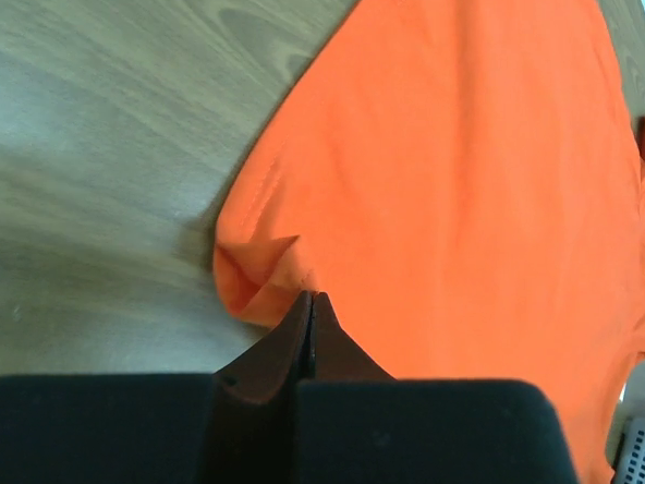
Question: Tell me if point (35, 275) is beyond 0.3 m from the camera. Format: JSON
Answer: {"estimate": false}

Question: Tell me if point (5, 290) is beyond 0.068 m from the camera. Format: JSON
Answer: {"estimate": true}

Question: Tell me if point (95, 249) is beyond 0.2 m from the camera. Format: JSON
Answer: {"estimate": false}

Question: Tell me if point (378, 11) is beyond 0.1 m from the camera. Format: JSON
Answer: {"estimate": true}

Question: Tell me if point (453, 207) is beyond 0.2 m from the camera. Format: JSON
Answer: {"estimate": true}

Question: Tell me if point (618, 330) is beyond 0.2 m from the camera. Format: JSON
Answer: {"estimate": true}

